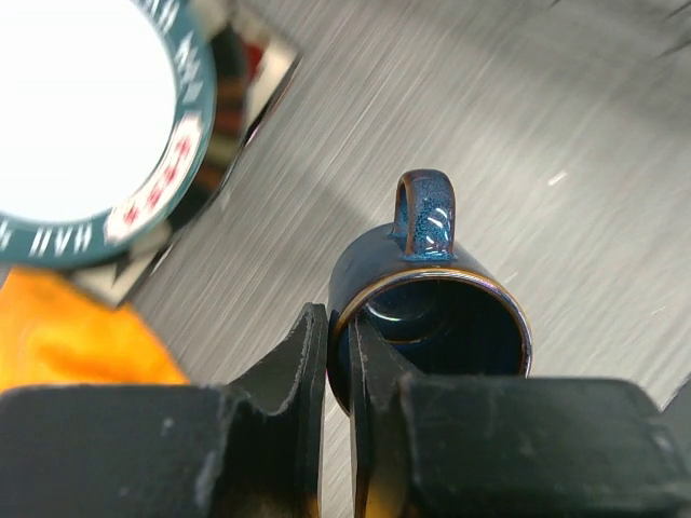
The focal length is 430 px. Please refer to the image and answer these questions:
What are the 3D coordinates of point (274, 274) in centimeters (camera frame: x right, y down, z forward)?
(-5.1, 0.9, 30.0)

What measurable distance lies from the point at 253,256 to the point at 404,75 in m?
0.163

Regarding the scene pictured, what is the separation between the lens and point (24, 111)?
25.3 centimetres

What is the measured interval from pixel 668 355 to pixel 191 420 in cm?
40.9

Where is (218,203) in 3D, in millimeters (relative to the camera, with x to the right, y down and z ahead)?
(-88, -40, 291)

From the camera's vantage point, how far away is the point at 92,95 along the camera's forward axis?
254mm

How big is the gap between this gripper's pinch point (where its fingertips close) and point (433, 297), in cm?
5.5

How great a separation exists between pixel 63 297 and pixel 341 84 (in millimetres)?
234

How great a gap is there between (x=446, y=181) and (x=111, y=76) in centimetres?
23.0

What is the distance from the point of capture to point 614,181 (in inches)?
12.30

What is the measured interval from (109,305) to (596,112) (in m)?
0.365

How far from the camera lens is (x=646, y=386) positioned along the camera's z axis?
0.335 m

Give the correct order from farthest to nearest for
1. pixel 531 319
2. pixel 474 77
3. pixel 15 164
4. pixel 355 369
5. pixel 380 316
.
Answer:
pixel 531 319 → pixel 474 77 → pixel 15 164 → pixel 380 316 → pixel 355 369

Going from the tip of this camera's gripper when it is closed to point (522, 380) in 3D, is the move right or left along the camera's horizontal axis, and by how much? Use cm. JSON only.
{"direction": "right", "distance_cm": 1.8}

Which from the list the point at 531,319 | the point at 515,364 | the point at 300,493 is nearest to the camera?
the point at 300,493

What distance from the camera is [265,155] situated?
0.950 ft

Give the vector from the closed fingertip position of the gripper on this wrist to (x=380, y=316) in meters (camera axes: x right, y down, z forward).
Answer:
(0.019, 0.007, 0.041)

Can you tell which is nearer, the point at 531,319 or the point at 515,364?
the point at 515,364

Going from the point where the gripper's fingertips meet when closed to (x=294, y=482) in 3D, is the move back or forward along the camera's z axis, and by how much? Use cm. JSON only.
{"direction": "back", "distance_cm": 9.0}

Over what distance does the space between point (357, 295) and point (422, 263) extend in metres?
0.021

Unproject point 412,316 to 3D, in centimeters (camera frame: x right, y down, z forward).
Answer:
(3.0, 2.5, 18.9)

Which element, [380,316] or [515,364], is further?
[380,316]

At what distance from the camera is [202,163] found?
257 mm

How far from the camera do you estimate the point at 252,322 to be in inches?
11.92

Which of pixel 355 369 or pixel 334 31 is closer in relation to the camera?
pixel 355 369

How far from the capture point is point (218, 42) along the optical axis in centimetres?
24.9

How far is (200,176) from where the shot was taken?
25.7 cm
